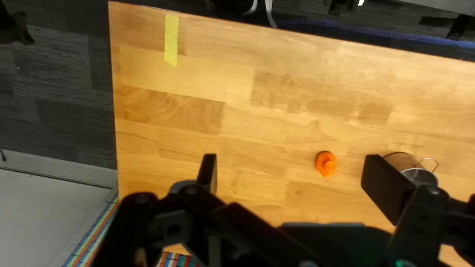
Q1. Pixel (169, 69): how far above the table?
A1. Measured up from the table, pixel (169, 69) is at 0.000 meters.

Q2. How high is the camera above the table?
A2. The camera is 0.512 meters above the table.

